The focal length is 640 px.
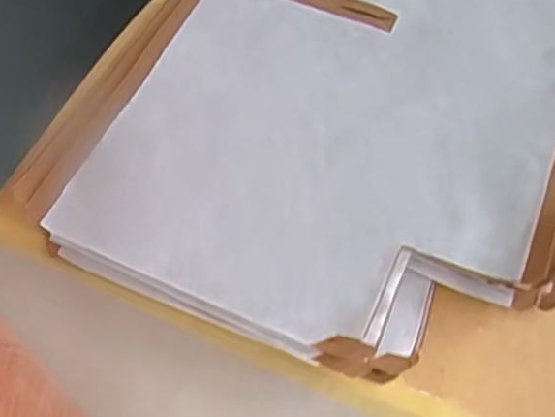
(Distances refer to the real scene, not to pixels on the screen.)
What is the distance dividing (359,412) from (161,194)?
0.118 metres

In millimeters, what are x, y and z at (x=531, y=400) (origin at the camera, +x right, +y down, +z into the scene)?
(99, 76, 253)

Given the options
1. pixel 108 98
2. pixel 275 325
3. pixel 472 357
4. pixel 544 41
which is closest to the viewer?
pixel 275 325

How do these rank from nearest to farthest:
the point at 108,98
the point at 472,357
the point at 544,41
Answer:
the point at 472,357
the point at 108,98
the point at 544,41

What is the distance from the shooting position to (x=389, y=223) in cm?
26.3

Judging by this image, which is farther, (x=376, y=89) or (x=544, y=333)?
(x=376, y=89)

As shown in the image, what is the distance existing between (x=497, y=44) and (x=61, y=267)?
0.750ft

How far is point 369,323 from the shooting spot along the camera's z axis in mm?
238

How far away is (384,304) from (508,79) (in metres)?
0.134

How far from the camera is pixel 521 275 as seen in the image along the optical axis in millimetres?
248

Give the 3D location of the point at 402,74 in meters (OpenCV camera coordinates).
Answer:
(0.058, -0.062, 0.312)

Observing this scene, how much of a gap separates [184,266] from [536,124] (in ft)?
0.542

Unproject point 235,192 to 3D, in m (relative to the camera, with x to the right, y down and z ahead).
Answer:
(-0.018, -0.006, 0.266)

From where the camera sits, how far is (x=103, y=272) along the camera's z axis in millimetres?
259

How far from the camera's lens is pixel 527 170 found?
0.278 metres

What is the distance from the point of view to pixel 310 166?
27.8cm

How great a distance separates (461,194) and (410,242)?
1.34 inches

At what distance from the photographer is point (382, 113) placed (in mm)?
299

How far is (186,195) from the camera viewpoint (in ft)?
0.864

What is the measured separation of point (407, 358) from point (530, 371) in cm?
5.3

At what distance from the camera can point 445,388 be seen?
25.1 centimetres

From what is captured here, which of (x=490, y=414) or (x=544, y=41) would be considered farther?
(x=544, y=41)
